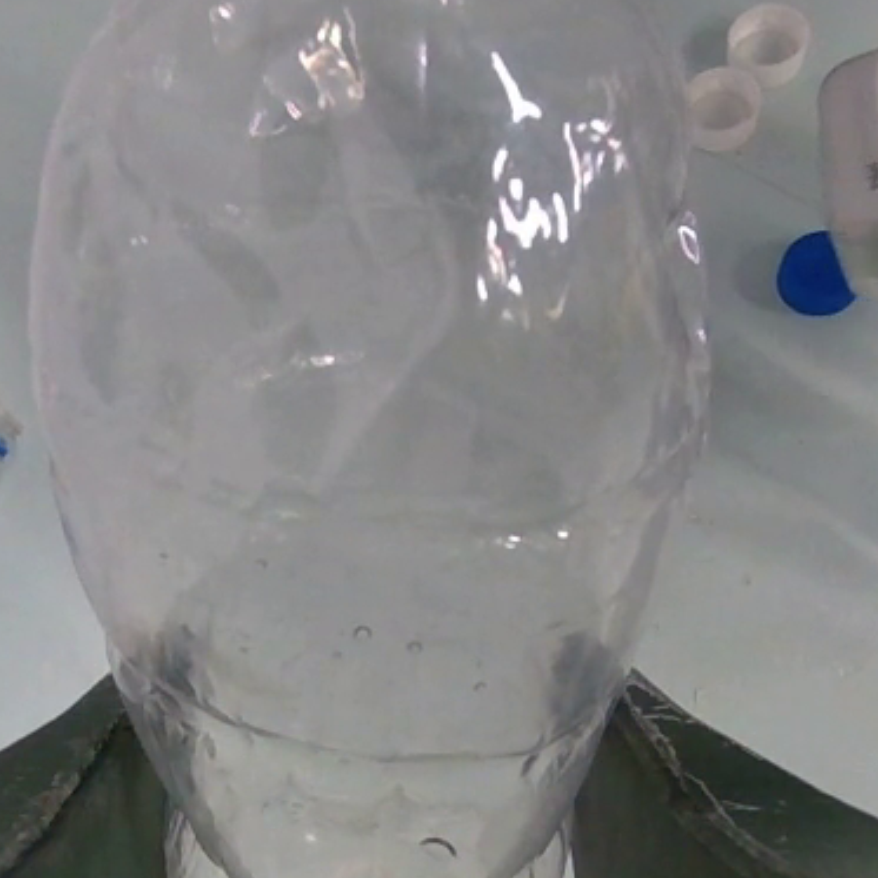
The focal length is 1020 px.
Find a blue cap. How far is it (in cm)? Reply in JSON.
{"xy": [815, 290], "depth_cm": 37.6}
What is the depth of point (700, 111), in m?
0.411
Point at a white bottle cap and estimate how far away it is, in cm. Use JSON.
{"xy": [723, 92], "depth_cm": 41.0}
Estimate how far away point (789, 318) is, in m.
0.382
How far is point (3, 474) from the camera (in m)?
0.443
